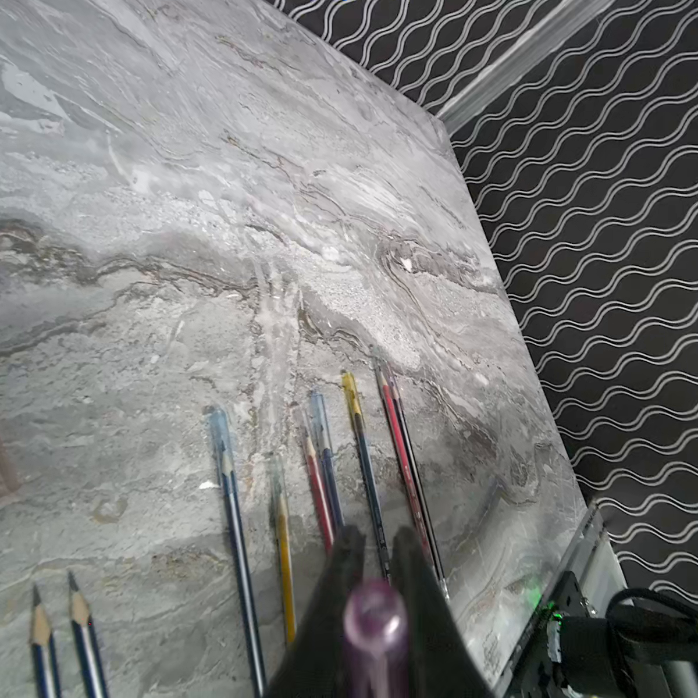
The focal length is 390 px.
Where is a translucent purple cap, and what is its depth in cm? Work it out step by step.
Pixel: (375, 614)
Edge pixels: (344, 638), (407, 638)
Apparent size = 407 − 344 = 63 px
Real size ≈ 1.0 cm
Distance = focal length × real size ÷ apparent size = 390 × 1.0 ÷ 63 = 6.2 cm
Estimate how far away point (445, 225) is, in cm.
60.0
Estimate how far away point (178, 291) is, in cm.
25.4
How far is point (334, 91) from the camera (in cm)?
49.0
